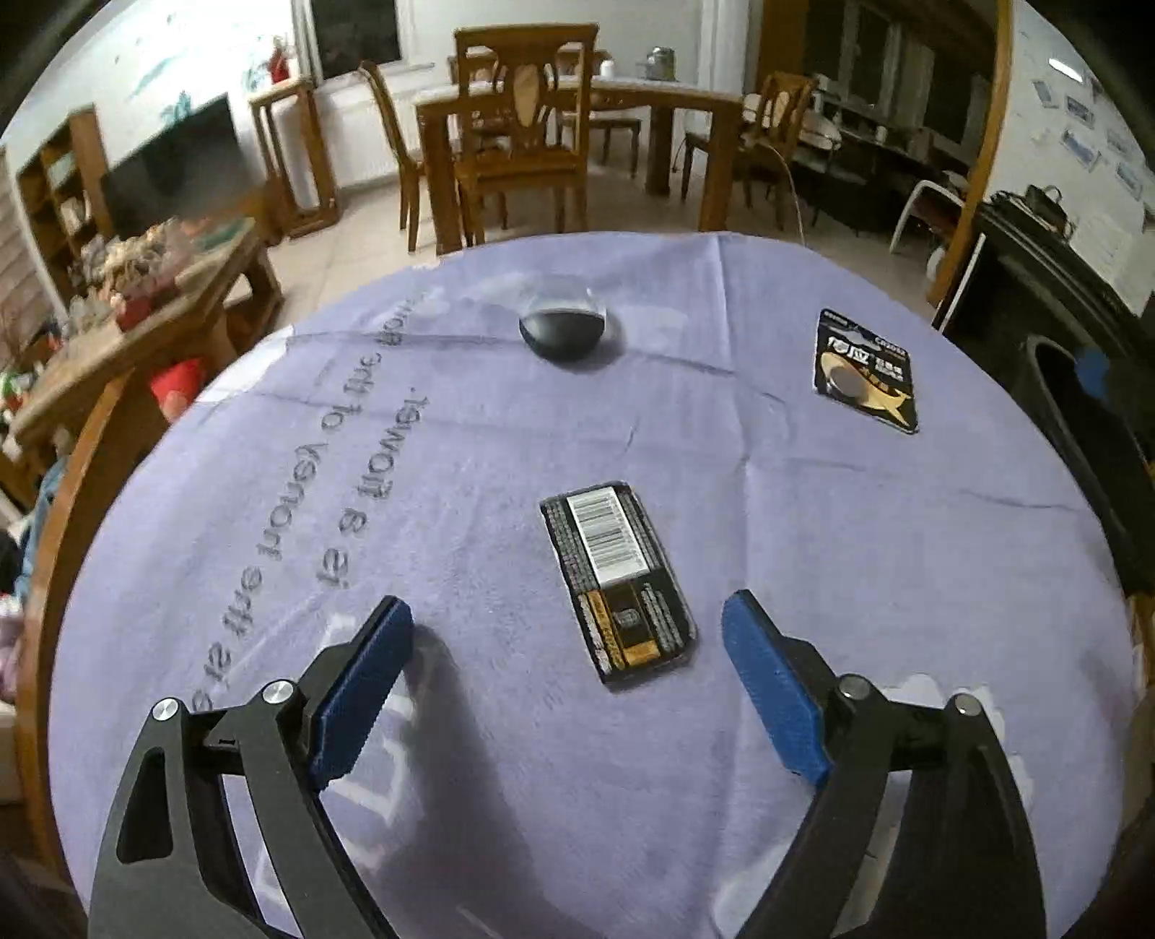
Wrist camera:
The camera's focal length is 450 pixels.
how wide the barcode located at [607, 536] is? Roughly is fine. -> roughly 15 mm
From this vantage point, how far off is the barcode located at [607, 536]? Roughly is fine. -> roughly 136 mm
